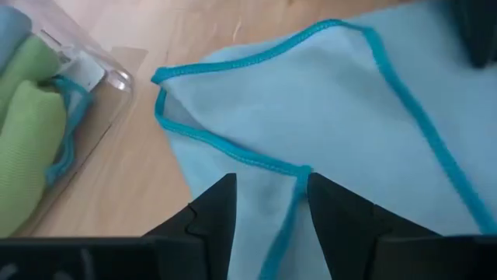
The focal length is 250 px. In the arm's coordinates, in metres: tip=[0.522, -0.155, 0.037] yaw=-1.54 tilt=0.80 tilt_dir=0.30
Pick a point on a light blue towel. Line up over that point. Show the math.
Light blue towel: at (345, 106)
Where the gripper would land: (285, 201)
Error right in the picture ≈ 0.040 m
Error up in the picture ≈ 0.055 m
Picture right, in the arm's axes = (cos(yaw), sin(yaw)) = (cos(-1.54), sin(-1.54)) = (0.031, -1.000)
Picture up, in the arm's axes = (-sin(yaw), cos(yaw)) = (1.000, 0.031)
Move = error right × picture right + error up × picture up = 0.040 × (0.031, -1.000) + 0.055 × (1.000, 0.031) = (0.056, -0.038) m
Goal = tip + move = (0.522, -0.155) + (0.056, -0.038) = (0.578, -0.193) m
Distance to move = √(0.056² + (-0.038)²) = 0.068 m
Lined up before the move (within 0.02 m)? 0.068 ≥ 0.02, so no
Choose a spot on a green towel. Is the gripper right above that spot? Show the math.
Green towel: at (33, 127)
Where the gripper would land: (285, 201)
Error right in the picture ≈ -0.170 m
Error up in the picture ≈ 0.053 m
Picture right, in the arm's axes = (cos(yaw), sin(yaw)) = (cos(-1.54), sin(-1.54)) = (0.031, -1.000)
Picture up, in the arm's axes = (-sin(yaw), cos(yaw)) = (1.000, 0.031)
Move = error right × picture right + error up × picture up = -0.170 × (0.031, -1.000) + 0.053 × (1.000, 0.031) = (0.048, 0.172) m
Goal = tip + move = (0.522, -0.155) + (0.048, 0.172) = (0.570, 0.017) m
Distance to move = √(0.048² + 0.172²) = 0.179 m
Lined up (within 0.02 m)? 0.179 ≥ 0.02, so no
